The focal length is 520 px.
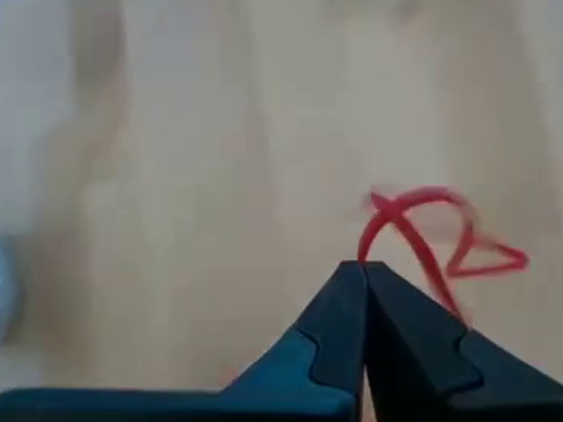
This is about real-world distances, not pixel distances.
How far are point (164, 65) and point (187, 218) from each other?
0.097 meters

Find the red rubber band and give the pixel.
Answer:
(436, 240)

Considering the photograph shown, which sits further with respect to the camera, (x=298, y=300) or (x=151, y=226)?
(x=151, y=226)

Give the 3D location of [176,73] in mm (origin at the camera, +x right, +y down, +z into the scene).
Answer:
(-64, -84, 314)

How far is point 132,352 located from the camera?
0.313 m

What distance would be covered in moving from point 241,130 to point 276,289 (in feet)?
0.300

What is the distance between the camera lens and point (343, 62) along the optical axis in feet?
0.889

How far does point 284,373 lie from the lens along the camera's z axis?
62mm

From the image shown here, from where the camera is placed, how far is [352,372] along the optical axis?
0.063 meters

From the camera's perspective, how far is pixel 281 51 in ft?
0.938

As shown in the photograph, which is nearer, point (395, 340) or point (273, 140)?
point (395, 340)

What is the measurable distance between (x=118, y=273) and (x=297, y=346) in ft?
0.896

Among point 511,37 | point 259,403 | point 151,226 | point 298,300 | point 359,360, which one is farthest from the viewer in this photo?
point 151,226

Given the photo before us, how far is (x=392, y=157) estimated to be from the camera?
257mm

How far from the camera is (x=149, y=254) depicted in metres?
0.313

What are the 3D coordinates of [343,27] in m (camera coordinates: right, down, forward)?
(0.033, -0.098, 0.272)

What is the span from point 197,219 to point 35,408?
0.267 metres

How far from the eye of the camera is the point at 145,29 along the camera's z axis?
326 mm
